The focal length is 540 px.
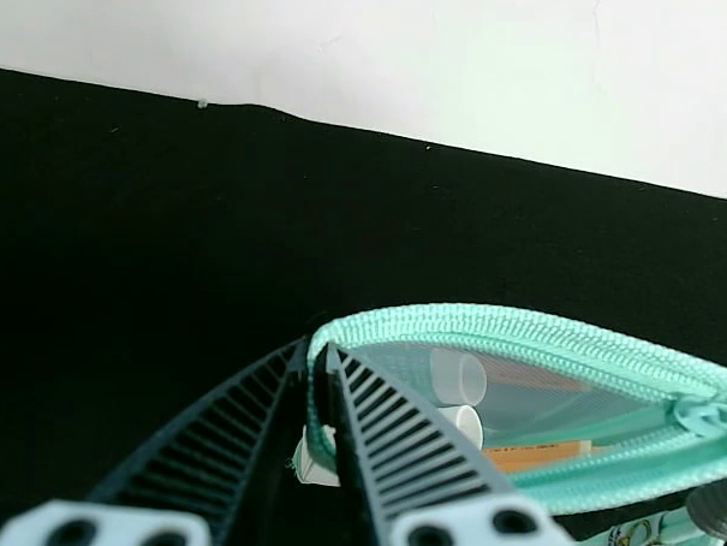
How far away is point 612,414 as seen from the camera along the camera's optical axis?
17.8cm

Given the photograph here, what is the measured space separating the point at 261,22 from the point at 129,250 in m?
0.132

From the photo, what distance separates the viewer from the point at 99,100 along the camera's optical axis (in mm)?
255

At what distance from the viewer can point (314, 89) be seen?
0.915 ft

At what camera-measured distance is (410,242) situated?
0.274 metres

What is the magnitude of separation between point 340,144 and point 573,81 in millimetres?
136

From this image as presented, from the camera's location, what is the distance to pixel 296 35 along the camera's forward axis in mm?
278

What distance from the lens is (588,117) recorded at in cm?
30.1

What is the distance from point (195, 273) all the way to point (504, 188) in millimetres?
163

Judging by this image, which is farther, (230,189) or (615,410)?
(230,189)

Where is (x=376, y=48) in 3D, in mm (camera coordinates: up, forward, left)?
(117, 284, -7)

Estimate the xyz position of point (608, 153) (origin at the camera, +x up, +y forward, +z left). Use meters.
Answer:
(0.066, 0.302, -0.135)

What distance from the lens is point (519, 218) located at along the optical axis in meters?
0.287

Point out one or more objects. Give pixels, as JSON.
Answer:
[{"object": "mint-green mesh zip pouch", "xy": [518, 331]}, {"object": "tan stick", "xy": [536, 450]}]

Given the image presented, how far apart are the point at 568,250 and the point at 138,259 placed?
21.5cm

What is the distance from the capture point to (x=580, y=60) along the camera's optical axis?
0.990 feet

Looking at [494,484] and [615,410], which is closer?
[494,484]
